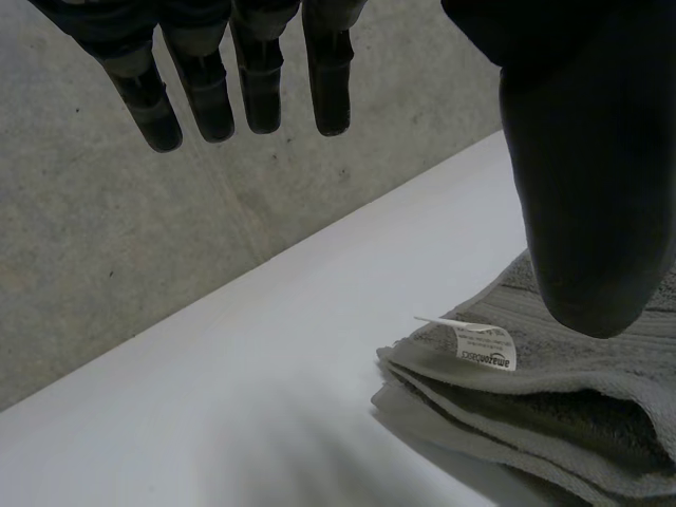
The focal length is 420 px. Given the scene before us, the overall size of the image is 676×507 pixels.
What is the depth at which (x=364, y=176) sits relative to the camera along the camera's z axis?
0.740 m

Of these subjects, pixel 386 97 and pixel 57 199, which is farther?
pixel 386 97

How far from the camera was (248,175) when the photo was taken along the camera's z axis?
0.643 metres

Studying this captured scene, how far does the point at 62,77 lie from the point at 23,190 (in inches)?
5.88

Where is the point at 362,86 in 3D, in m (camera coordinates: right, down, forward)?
(0.041, -0.297, 0.718)

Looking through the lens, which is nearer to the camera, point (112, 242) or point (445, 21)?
point (112, 242)

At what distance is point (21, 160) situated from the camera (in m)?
0.504

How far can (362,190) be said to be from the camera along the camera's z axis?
0.745 metres

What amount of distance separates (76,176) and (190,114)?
171 millimetres

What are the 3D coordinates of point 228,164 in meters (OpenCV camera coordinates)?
(-0.167, -0.140, 0.625)

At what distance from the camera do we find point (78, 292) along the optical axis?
1.807ft

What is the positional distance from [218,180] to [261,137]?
0.314ft

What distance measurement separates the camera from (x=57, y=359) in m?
0.549

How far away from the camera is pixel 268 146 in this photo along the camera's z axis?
652 millimetres

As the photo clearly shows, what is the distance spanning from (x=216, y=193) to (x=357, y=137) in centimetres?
26.7

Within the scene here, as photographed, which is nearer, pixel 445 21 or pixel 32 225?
pixel 32 225

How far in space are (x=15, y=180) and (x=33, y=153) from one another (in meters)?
0.039

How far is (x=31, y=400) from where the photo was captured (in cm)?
49.4

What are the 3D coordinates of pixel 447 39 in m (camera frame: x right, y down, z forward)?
(0.208, -0.418, 0.792)

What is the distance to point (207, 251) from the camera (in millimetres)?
626

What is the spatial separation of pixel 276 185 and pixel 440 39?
17.20 inches
